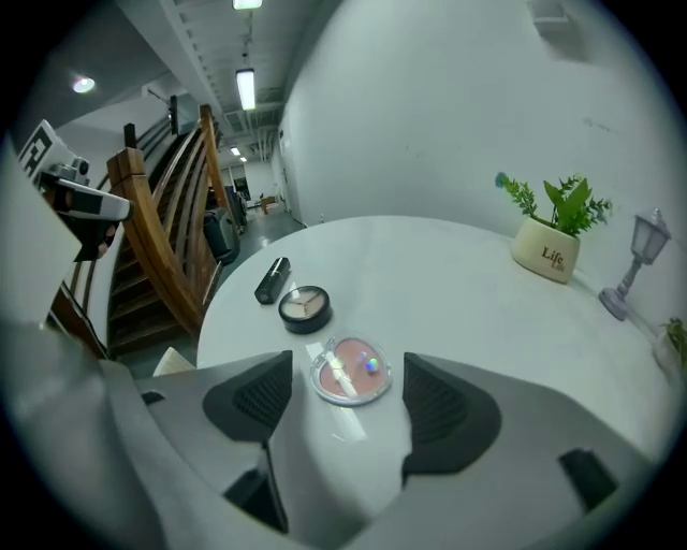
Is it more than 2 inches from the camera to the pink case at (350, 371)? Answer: yes
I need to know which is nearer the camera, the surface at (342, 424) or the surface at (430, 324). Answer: surface at (342, 424)
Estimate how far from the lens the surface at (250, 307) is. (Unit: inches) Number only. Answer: 6.7
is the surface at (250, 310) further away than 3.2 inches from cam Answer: yes
